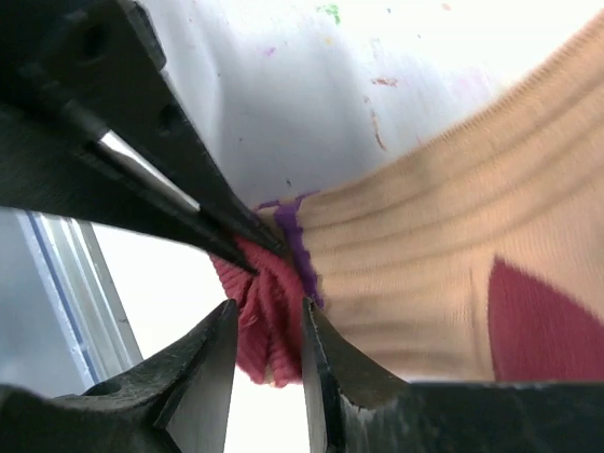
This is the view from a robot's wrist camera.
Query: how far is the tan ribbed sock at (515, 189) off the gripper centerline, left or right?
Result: 7.2 cm to the right
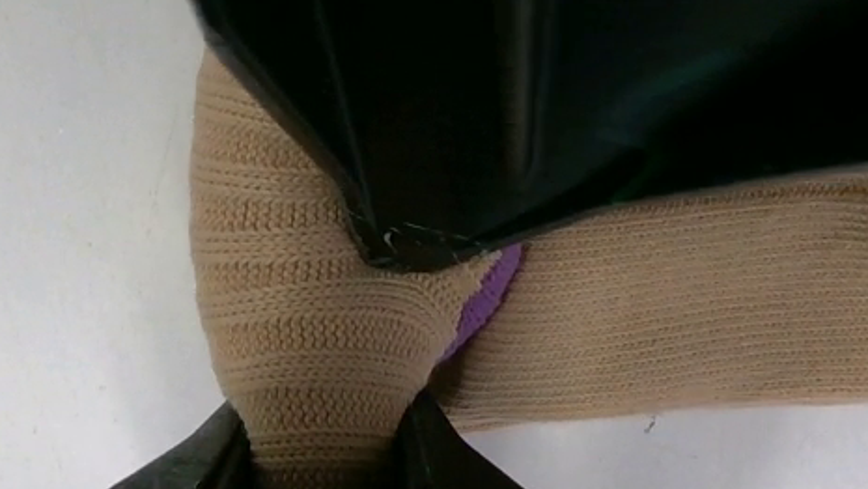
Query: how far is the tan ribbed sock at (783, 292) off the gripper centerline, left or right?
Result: 8.3 cm to the right
